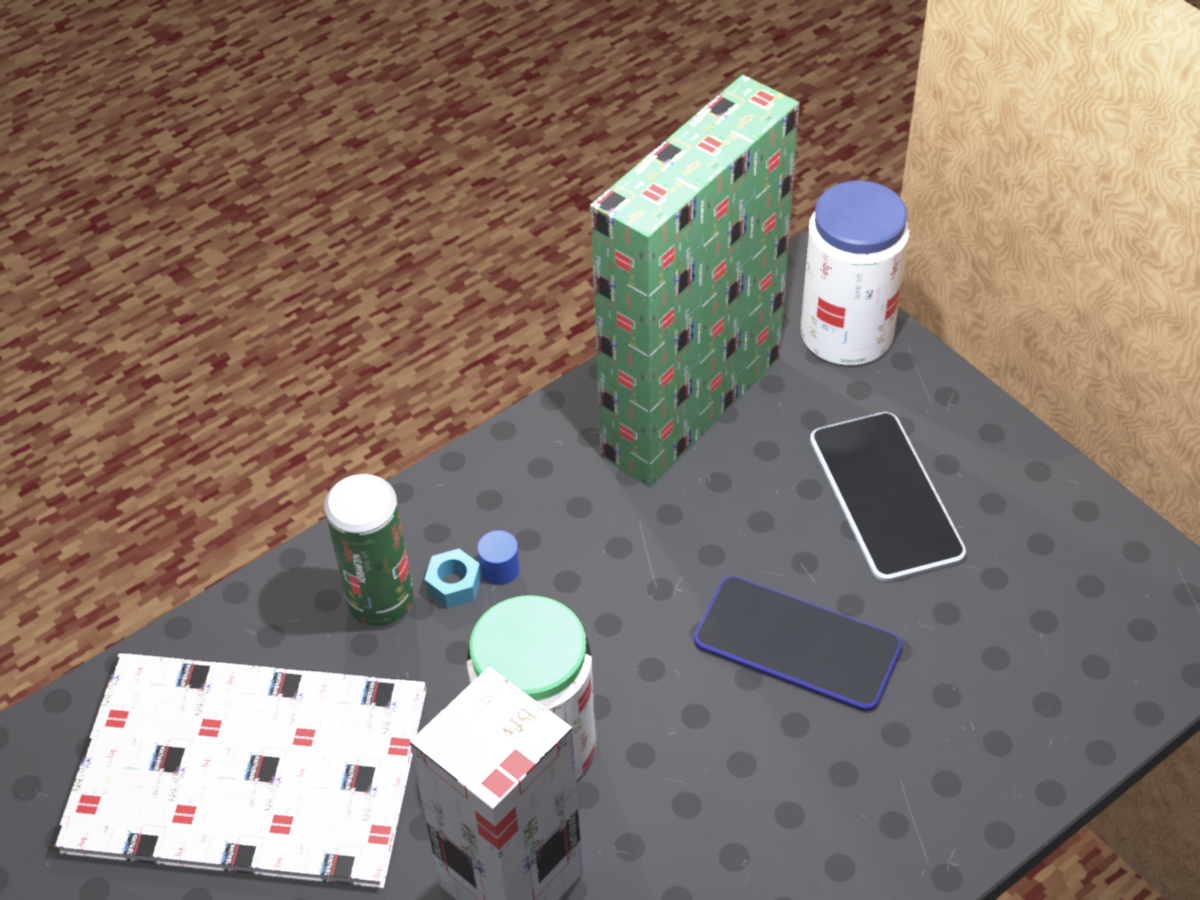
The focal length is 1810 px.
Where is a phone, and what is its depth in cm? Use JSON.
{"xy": [798, 643], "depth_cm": 139.7}
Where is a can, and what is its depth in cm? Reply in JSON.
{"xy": [370, 549], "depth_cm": 134.3}
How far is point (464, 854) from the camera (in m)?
1.20
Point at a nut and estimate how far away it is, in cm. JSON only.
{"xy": [449, 567], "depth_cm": 144.9}
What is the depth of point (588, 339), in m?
2.64
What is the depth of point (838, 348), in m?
1.56
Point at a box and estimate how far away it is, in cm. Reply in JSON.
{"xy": [692, 276], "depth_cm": 137.1}
